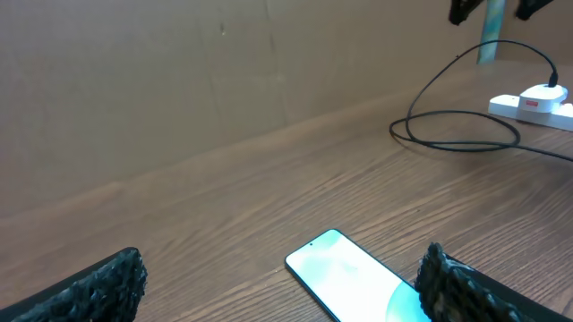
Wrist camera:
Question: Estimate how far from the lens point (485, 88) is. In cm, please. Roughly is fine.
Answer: Estimated at 70 cm.

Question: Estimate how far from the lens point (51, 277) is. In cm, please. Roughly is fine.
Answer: Estimated at 35 cm.

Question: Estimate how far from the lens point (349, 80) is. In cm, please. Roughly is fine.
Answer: Estimated at 71 cm.

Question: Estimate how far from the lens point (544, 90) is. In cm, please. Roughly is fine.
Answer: Estimated at 49 cm.

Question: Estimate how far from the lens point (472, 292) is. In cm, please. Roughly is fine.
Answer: Estimated at 7 cm.

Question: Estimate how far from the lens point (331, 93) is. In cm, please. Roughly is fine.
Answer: Estimated at 70 cm.

